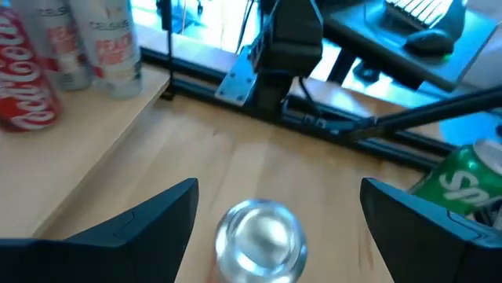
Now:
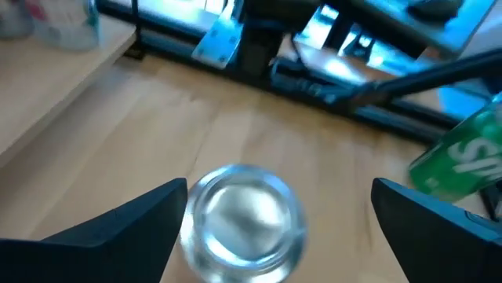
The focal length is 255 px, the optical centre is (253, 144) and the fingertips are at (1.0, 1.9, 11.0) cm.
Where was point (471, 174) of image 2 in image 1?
[460, 201]
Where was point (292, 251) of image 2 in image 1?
[297, 263]
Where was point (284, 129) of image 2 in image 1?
[294, 159]
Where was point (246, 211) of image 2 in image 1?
[264, 234]
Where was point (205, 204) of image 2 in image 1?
[235, 229]
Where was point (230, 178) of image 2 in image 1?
[252, 210]
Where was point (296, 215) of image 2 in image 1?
[301, 237]
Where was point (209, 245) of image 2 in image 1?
[237, 258]
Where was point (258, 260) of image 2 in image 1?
[272, 268]
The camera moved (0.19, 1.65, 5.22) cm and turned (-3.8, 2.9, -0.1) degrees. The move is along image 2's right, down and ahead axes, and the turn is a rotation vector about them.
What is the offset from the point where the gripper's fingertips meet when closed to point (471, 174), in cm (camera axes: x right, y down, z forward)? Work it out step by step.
In image 1: (460, 201)
Lens distortion: small
Without the rotation = (460, 201) rotated by (3.8, -2.9, 0.1) degrees = (437, 182)
Parallax in x = 437 - 471 = -34 px
Pixels from centre = 437 - 253 = 184 px
Depth = (focal length * move right - pixels from centre * move ahead) / parallax = (255 * 0.19 - 184 * 5.22) / (-34) = (48.45 - 960.48) / (-34) = -912.03 / (-34) = 26.8 cm
Right of the camera ≈ 23.2 cm
Down from the camera ≈ 3.2 cm
From the fingertips = (right, down, depth) - fingertips = (23.2, 3.2, 26.8) - (1.0, 1.9, 11.0) = (22.2, 1.3, 15.8) cm
Between the fingers? no
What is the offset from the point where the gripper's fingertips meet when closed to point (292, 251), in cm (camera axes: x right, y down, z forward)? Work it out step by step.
In image 1: (297, 263)
Lens distortion: small
Without the rotation = (297, 263) rotated by (3.8, -2.9, 0.1) degrees = (283, 242)
Parallax in x = 283 - 292 = -9 px, too small to triangulate
Estimated depth ≈ 12.0 cm
Right of the camera = (x - centre x) * depth / focal length = (292 - 253) * 12.0 / 255 = 1.8 cm
Down from the camera = (y - centre y) * depth / focal length = (251 - 144) * 12.0 / 255 = 5.0 cm
From the fingertips = (right, down, depth) - fingertips = (1.8, 5.0, 12.0) - (1.0, 1.9, 11.0) = (0.8, 3.1, 1.0) cm
Between the fingers? no
